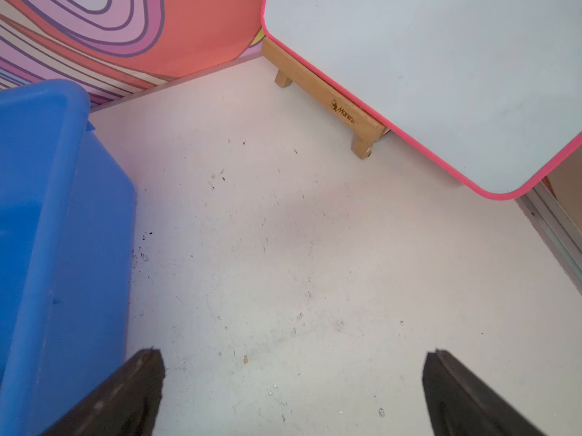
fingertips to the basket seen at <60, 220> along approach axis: 10.8 cm
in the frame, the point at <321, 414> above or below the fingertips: below
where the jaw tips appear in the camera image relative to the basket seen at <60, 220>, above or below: below
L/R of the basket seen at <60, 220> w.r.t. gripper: left
